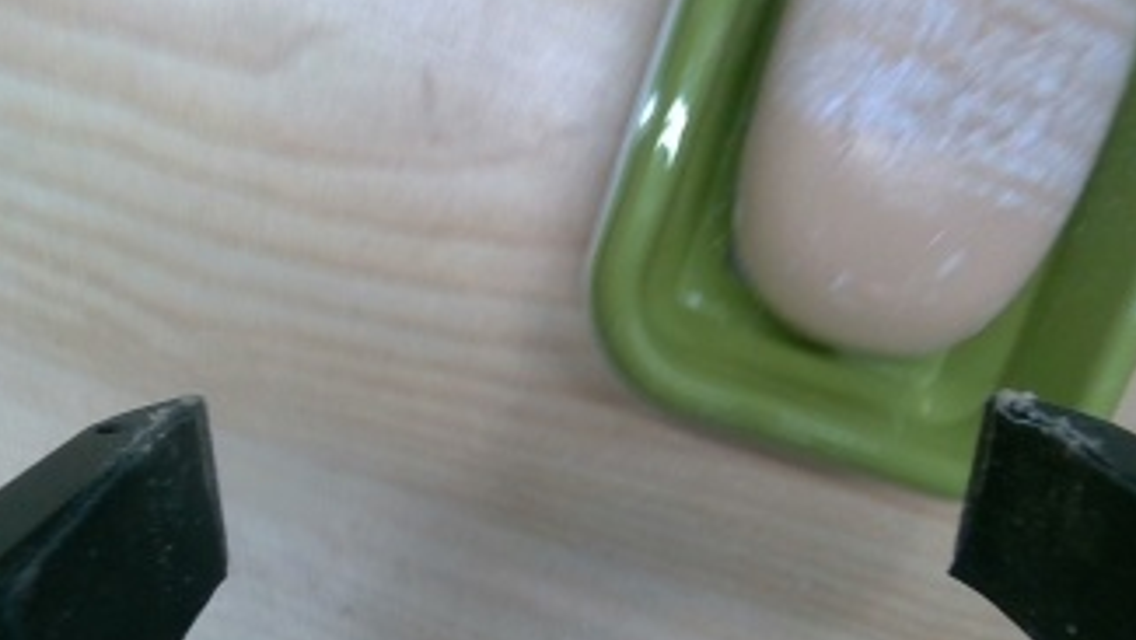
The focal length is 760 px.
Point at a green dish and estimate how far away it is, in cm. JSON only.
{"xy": [879, 414], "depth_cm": 13.8}
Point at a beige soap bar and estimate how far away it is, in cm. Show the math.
Pixel: (942, 92)
Edges: (763, 95), (1078, 189)
Size in the image = sqrt((1078 - 763)^2 + (189 - 95)^2) = 329 px
Actual size ≈ 5.3 cm
Distance = focal length * actual size / size in the image = 760 * 5.3 / 329 = 12.2 cm
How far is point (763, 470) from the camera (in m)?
0.167
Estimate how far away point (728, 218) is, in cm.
14.8
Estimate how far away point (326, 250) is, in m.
0.156
